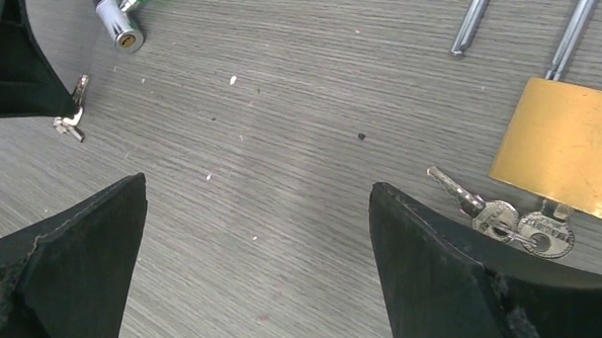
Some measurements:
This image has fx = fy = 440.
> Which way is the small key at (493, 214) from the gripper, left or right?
right
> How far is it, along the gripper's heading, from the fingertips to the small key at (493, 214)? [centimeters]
1.3
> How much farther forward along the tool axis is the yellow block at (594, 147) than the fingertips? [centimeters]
1.9
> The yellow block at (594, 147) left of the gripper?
No
